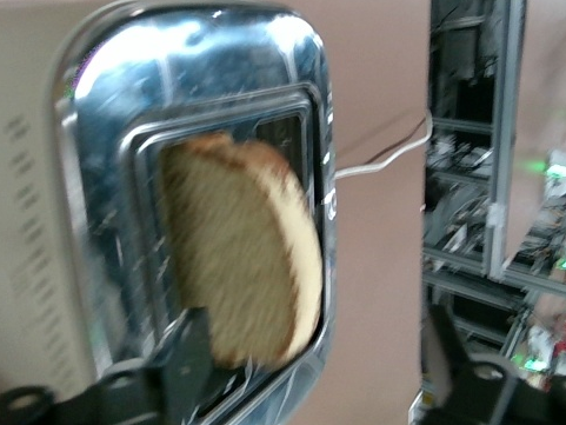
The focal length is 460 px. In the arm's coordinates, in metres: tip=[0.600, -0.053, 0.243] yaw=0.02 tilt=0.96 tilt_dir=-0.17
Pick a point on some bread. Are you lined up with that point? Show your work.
Bread: pixel (240, 259)
Spot straight below the gripper: (213, 274)
Offset right in the picture: about 0.005 m
Offset up in the picture: about 0.008 m
Picture right, in the arm's axes = (cos(yaw), sin(yaw)) = (cos(0.02), sin(0.02)) = (1.000, 0.020)
Picture up, in the arm's axes = (-sin(yaw), cos(yaw)) = (-0.020, 1.000)
Move = offset right * picture right + offset up * picture up = 0.005 * (1.000, 0.020) + 0.008 * (-0.020, 1.000) = (0.005, 0.008) m
Goal = tip + move = (0.600, -0.053) + (0.005, 0.008) = (0.605, -0.045) m
Distance to move = sqrt(0.005^2 + 0.008^2) = 0.009 m
Lined up (within 0.02 m)? 0.009 < 0.02, so yes
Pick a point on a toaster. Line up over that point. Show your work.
Toaster: pixel (193, 59)
Spot straight below the gripper: (213, 274)
Offset right in the picture: about 0.006 m (measured parallel to the ground, though from here the point appears left of the landing spot)
Offset up in the picture: about 0.091 m
Picture right, in the arm's axes = (cos(yaw), sin(yaw)) = (cos(0.02), sin(0.02)) = (1.000, 0.020)
Picture up, in the arm's axes = (-sin(yaw), cos(yaw)) = (-0.020, 1.000)
Move = offset right * picture right + offset up * picture up = 0.006 * (1.000, 0.020) + 0.091 * (-0.020, 1.000) = (0.004, 0.091) m
Goal = tip + move = (0.600, -0.053) + (0.004, 0.091) = (0.604, 0.038) m
Distance to move = sqrt(0.004^2 + 0.091^2) = 0.091 m
Lined up already (within 0.02 m)? 0.091 >= 0.02, so no
